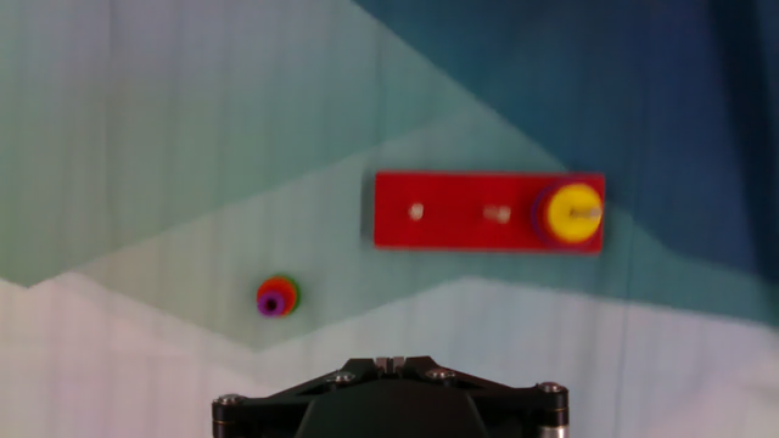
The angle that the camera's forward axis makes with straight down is 1°.
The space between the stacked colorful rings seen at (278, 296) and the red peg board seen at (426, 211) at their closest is 7 cm.
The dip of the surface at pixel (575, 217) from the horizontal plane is 2°.
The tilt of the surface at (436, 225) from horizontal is 2°.
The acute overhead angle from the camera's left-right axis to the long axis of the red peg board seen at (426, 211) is 1°.
